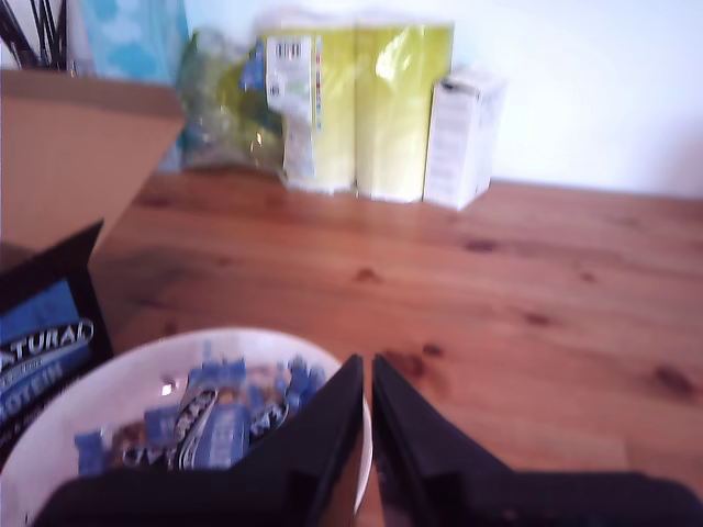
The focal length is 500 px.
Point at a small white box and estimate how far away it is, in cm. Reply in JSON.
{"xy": [467, 98], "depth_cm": 56.3}
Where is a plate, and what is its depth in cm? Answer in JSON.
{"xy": [125, 387], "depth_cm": 32.3}
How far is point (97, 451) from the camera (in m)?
0.280
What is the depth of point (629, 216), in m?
0.618
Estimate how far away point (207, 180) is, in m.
0.713
